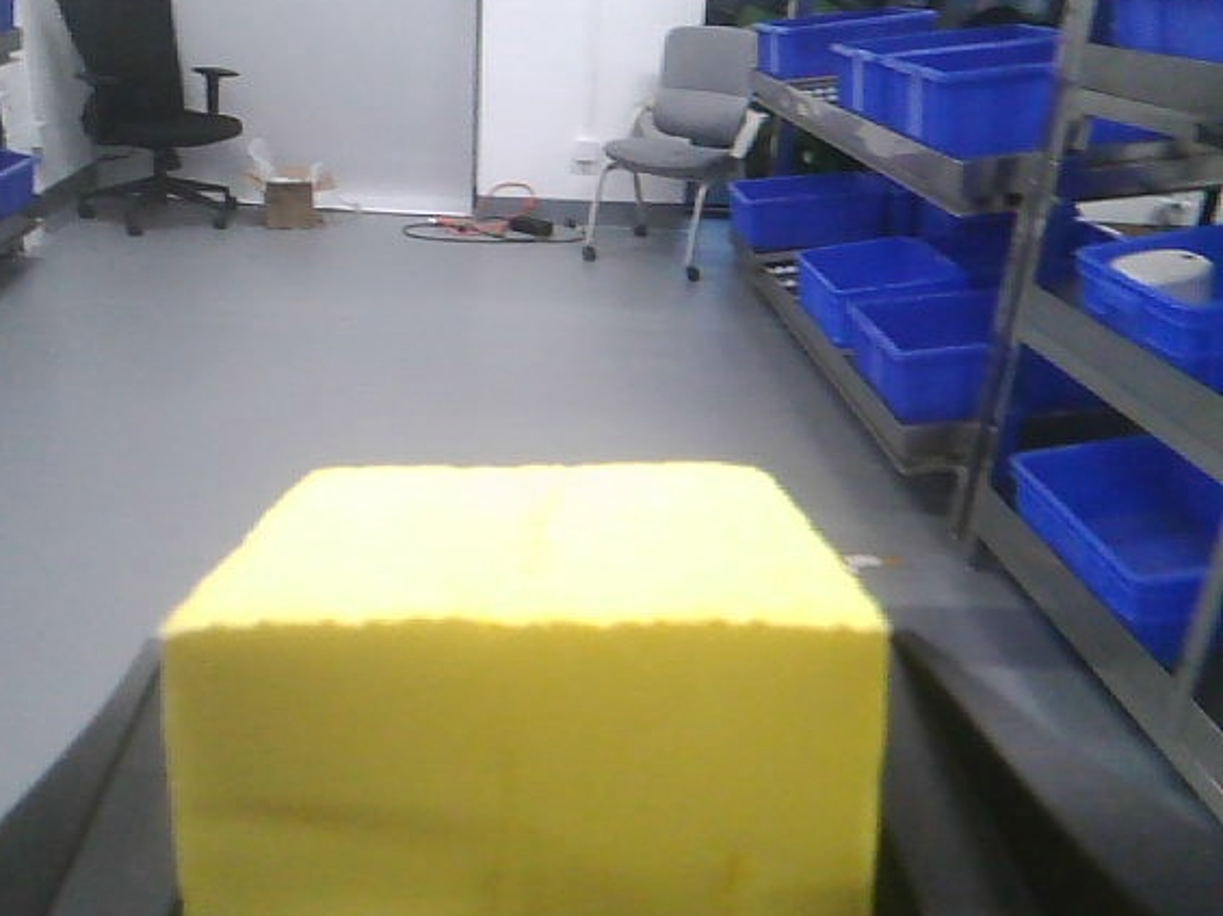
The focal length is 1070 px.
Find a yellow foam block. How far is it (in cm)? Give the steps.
Location: (527, 694)
Edge pixels: (165, 716), (886, 716)
Span in pixels = 886 - 165 = 721 px
Physical span: about 5.1 cm
Distance = focal length * physical span / span in pixels = 1070 * 5.1 / 721 = 7.6 cm
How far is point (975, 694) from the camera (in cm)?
9.5
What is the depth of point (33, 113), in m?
4.074
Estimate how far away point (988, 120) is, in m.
2.059
